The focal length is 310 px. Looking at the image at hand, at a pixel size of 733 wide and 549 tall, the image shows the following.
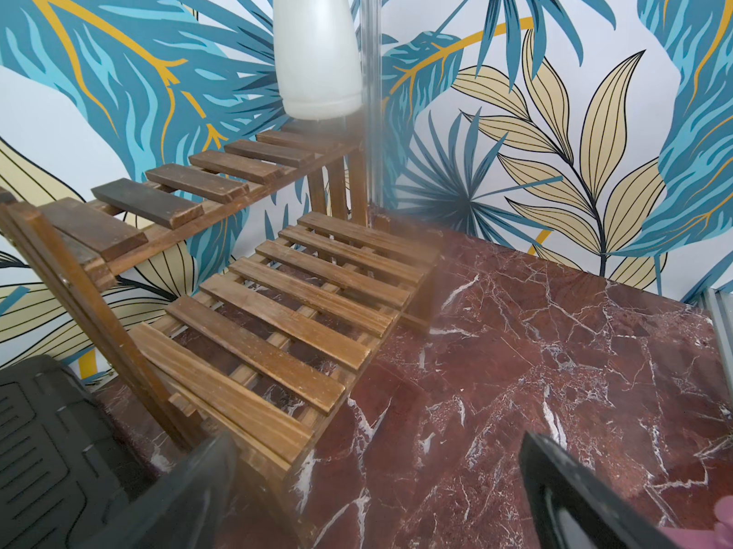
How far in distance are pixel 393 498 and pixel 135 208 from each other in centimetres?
33.9

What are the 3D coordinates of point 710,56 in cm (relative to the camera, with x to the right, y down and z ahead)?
(48.8, -28.9, 41.8)

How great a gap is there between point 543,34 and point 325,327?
59.2 centimetres

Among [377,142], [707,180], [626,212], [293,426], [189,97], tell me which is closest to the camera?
[293,426]

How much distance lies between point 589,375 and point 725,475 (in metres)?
0.147

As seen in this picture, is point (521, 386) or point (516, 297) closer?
point (521, 386)

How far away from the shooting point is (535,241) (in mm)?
694

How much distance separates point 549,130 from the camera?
22.57 inches

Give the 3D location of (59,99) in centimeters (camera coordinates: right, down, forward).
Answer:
(-33.4, -17.9, 34.6)

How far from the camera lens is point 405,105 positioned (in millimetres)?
719

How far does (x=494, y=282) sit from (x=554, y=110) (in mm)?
318

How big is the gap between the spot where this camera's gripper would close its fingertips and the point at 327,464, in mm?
297

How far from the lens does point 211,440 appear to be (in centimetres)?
9.0

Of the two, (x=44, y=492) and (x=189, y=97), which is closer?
(x=44, y=492)

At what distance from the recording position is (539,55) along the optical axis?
530 mm

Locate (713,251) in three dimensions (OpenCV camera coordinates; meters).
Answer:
(0.610, -0.038, 0.519)

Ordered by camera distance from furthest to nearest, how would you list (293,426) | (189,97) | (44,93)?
(189,97) > (44,93) > (293,426)

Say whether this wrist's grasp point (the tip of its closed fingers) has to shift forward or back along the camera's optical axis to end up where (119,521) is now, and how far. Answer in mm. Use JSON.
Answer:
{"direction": "back", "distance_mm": 32}

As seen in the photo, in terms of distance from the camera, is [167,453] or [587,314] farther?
[587,314]

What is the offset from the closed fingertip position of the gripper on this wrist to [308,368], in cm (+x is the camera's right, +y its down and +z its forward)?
(-5.2, 2.5, 16.7)

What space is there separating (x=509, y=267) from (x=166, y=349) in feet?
1.910

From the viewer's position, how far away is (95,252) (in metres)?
0.180

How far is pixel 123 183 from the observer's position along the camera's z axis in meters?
0.253

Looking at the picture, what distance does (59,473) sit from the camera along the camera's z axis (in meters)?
0.275

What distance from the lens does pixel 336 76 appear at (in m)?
0.286

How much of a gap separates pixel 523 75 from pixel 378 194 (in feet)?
1.410

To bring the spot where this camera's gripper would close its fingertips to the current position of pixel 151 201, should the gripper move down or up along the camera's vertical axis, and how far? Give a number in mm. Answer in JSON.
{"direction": "up", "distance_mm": 100}
